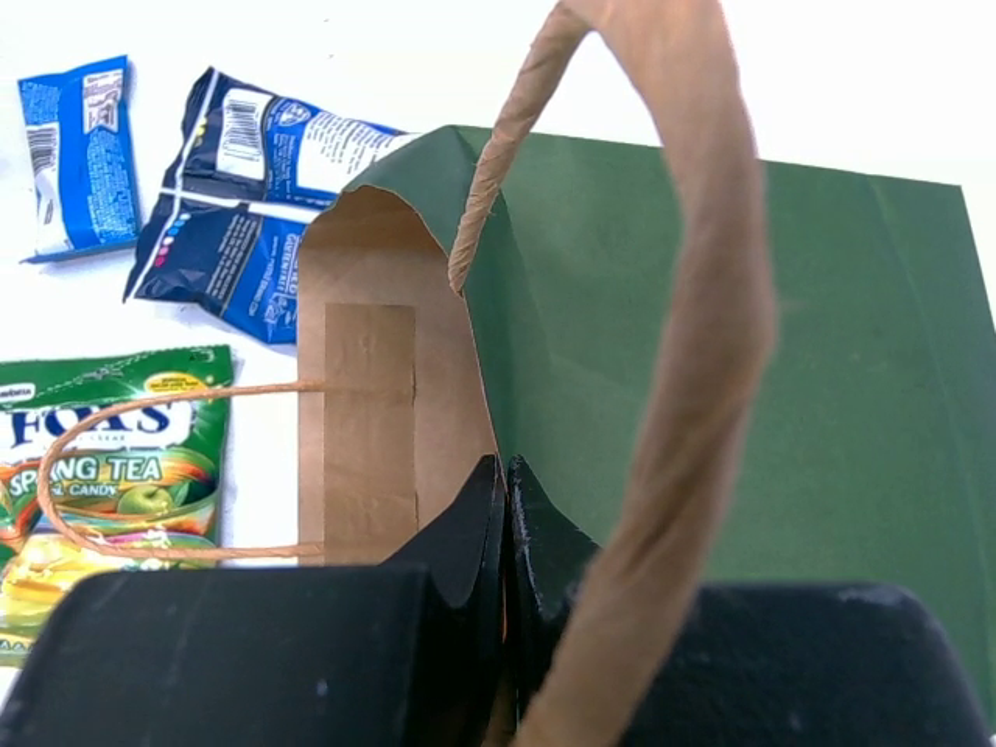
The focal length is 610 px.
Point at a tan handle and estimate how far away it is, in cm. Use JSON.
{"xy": [265, 551], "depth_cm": 32.0}
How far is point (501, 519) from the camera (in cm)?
10.4
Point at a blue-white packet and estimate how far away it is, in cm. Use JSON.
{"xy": [73, 109], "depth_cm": 36.0}
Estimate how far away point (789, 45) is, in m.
0.393
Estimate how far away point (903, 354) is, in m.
0.267
